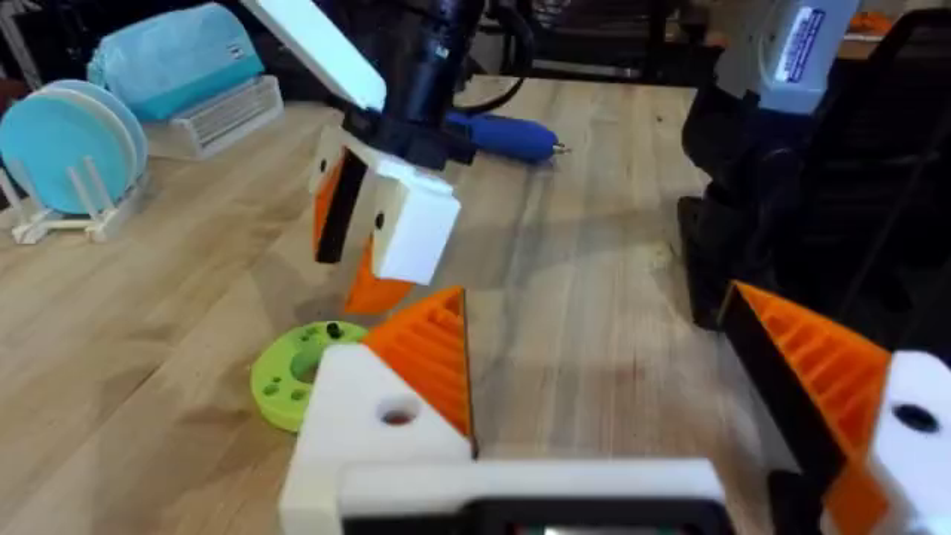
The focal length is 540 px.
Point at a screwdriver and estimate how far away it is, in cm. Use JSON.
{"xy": [516, 138], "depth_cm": 63.8}
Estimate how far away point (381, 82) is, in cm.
29.4
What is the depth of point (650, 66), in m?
1.727
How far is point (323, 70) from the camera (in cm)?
27.8
